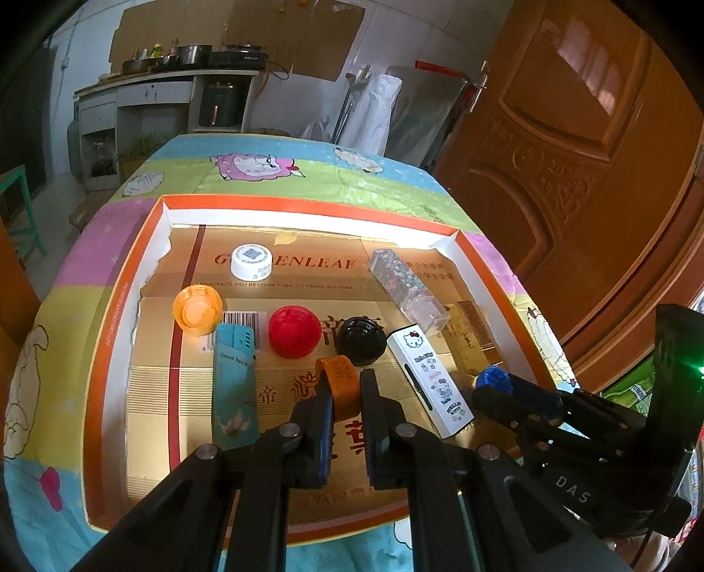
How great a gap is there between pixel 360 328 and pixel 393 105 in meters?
1.347

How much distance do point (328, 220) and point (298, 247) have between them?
3.9cm

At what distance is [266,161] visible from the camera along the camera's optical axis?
329 mm

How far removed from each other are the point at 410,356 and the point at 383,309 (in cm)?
4.6

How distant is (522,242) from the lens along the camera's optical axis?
58.8 cm

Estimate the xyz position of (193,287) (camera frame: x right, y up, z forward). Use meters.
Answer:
(-0.093, 0.012, 0.143)

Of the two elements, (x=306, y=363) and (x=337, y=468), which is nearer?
(x=337, y=468)

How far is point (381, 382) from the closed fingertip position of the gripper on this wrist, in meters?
0.039

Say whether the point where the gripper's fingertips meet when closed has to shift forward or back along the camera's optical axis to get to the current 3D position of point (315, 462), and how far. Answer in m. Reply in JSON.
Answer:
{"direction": "back", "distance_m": 0.064}

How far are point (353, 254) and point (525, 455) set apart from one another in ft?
0.658

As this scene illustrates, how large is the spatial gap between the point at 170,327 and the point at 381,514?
15.2 cm

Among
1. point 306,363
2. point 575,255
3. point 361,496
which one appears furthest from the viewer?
point 575,255

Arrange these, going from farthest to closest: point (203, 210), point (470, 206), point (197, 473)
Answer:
point (470, 206), point (203, 210), point (197, 473)

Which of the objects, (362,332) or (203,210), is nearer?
(362,332)

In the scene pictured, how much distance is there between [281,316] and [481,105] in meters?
1.032

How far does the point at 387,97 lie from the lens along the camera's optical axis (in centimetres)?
99.5

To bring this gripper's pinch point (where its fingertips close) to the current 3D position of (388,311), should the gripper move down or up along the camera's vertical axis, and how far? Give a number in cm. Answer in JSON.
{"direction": "up", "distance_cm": 3.2}

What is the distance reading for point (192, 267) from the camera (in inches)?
6.76

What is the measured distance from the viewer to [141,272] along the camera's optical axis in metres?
0.144

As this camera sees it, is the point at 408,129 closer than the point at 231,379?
No

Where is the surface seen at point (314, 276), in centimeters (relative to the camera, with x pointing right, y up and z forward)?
(-2.6, 2.3, 20.2)

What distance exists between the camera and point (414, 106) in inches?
48.34

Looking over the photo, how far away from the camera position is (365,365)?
16.5 centimetres

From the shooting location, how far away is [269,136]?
415 mm

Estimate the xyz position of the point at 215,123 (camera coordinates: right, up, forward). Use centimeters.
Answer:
(-76.1, 104.8, 113.6)

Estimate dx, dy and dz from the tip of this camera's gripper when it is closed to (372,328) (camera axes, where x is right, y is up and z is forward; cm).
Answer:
(1.5, 2.2, 3.7)

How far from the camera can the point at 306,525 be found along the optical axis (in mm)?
96
